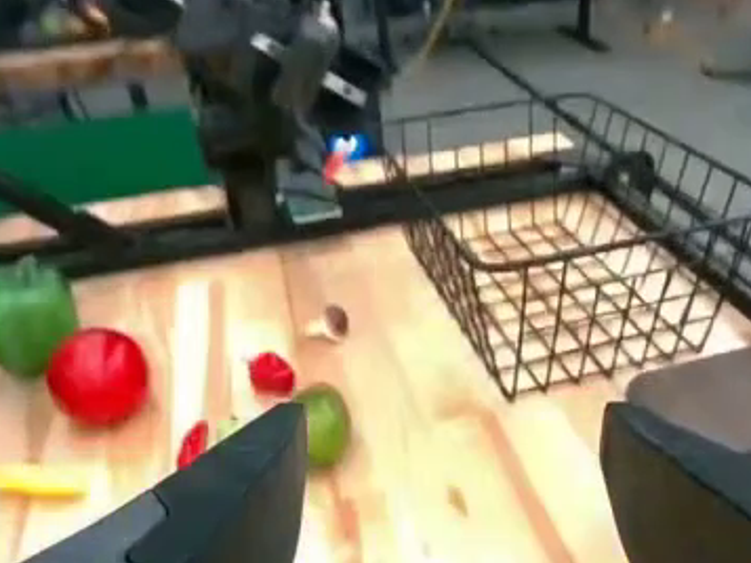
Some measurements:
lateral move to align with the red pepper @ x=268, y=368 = Left: 11.2 cm
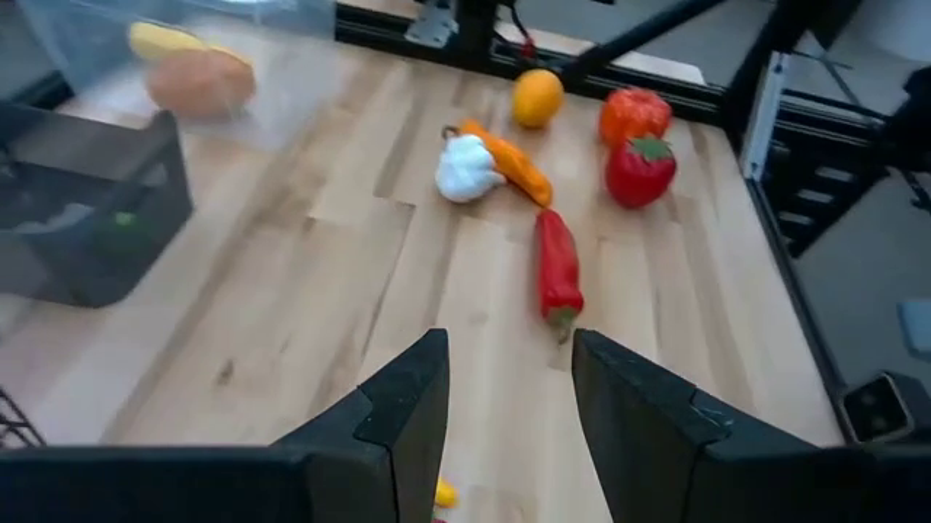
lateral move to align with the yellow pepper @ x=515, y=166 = Right: 3.3 cm
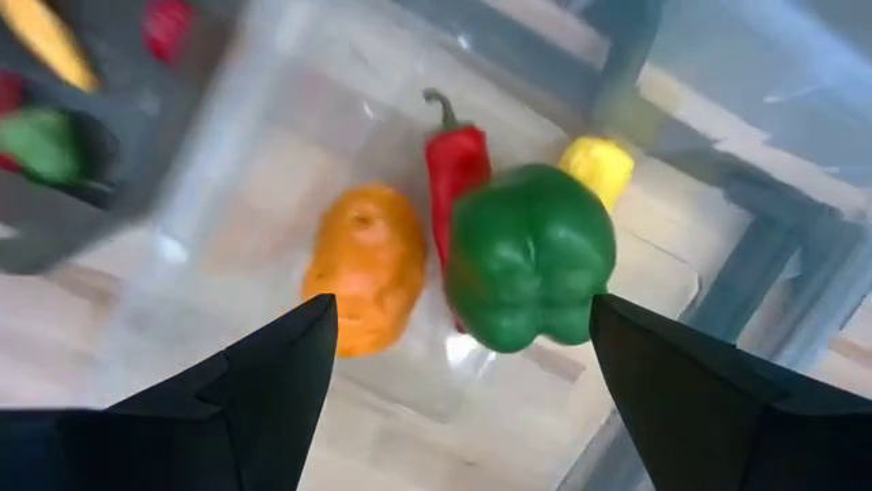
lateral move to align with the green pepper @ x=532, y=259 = Right: 2.7 cm
